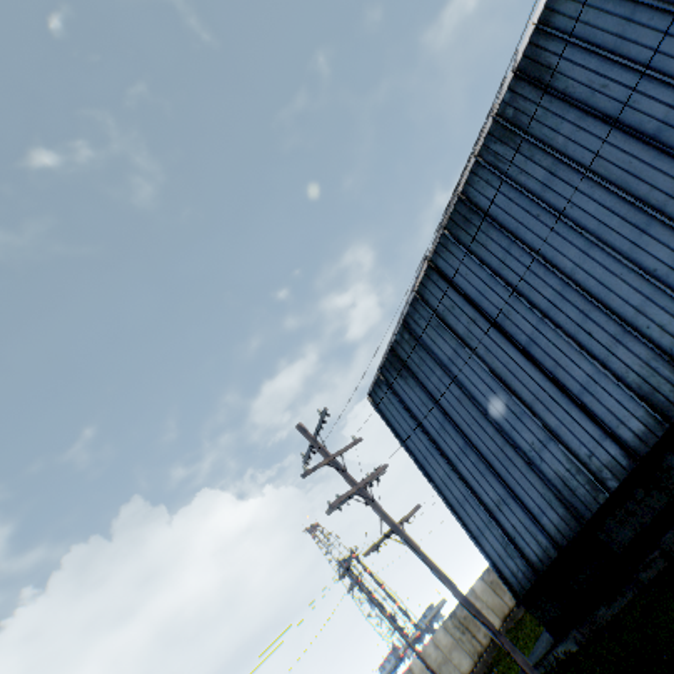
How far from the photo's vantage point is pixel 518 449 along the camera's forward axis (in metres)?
17.5

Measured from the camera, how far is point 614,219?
13.6 meters

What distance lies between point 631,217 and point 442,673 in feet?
100

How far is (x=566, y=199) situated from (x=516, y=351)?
511cm

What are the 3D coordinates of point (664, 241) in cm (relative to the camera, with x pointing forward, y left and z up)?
(1260, -844, 245)

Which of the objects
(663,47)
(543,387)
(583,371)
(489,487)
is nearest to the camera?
(663,47)

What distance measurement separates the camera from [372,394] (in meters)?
23.8

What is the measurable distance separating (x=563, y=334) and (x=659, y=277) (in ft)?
10.7

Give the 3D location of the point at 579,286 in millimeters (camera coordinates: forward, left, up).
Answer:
(14768, -7158, 1499)

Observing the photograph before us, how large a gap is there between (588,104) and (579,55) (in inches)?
55.6

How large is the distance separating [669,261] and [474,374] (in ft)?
25.3

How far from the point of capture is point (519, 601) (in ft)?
59.4

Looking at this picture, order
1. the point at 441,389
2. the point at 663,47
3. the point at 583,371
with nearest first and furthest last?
the point at 663,47
the point at 583,371
the point at 441,389

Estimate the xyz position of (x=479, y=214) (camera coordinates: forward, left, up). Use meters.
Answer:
(17.42, -4.97, 4.21)

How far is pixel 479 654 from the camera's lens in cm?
3474

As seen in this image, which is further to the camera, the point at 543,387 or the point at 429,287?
the point at 429,287

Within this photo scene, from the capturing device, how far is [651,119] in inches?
487

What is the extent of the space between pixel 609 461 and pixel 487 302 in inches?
239

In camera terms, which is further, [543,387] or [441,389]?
[441,389]

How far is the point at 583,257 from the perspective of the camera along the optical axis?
47.7 ft

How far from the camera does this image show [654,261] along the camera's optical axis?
12.9 metres

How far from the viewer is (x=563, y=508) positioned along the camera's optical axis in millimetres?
16407
